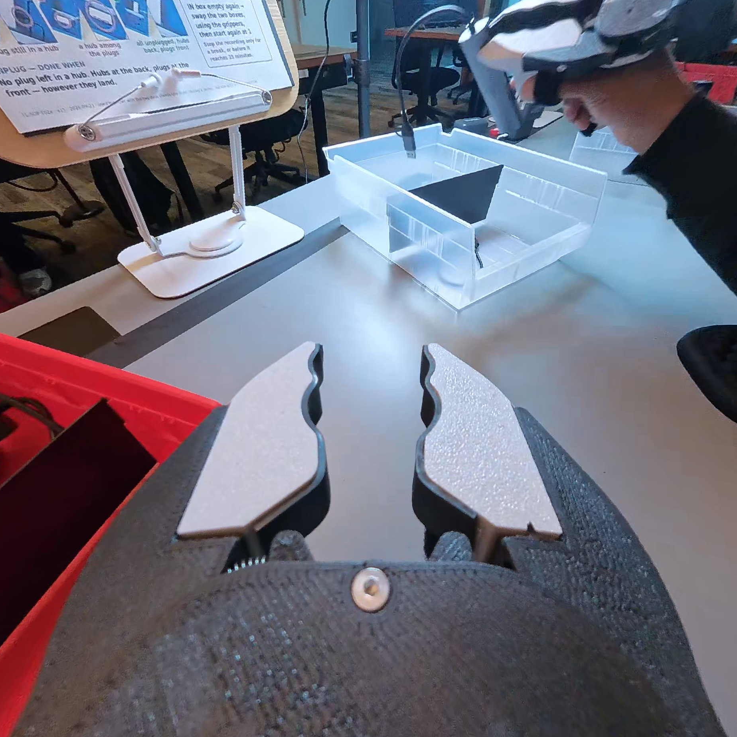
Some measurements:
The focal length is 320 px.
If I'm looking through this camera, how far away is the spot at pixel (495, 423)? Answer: Close to 87 mm.
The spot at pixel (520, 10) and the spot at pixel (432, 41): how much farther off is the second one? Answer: About 2400 mm further away.
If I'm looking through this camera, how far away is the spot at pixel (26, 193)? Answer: Estimated at 2401 mm.
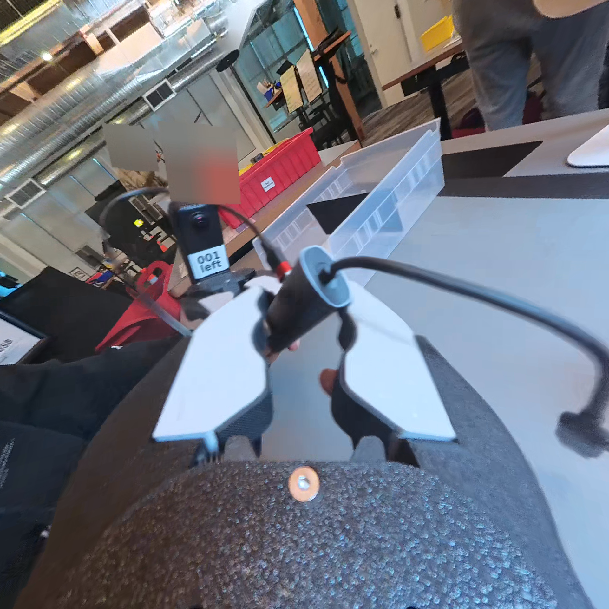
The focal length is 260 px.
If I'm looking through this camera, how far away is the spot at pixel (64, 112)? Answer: Close to 3875 mm.
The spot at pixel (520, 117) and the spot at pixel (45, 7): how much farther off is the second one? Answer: About 1176 mm further away.
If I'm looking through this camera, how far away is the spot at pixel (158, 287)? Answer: Estimated at 1058 mm.
